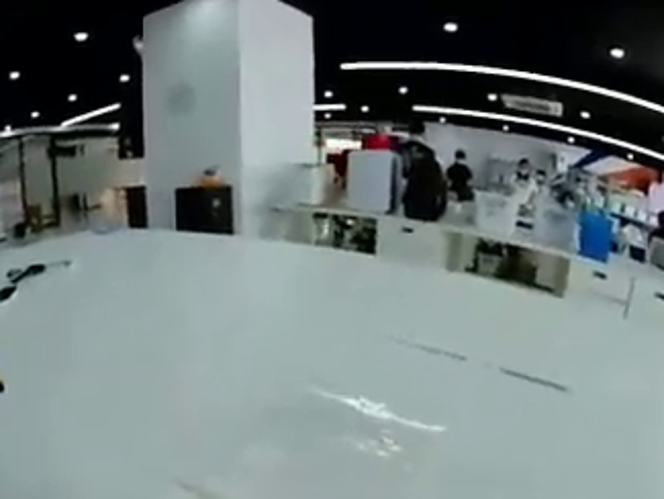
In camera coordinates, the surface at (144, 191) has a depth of 358 cm.
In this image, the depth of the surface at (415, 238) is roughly 263 cm.
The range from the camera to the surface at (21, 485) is 25 cm.
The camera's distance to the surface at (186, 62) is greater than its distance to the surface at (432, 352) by 245 cm.
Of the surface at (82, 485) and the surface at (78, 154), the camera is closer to the surface at (82, 485).
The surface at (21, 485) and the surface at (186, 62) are 340 cm apart.
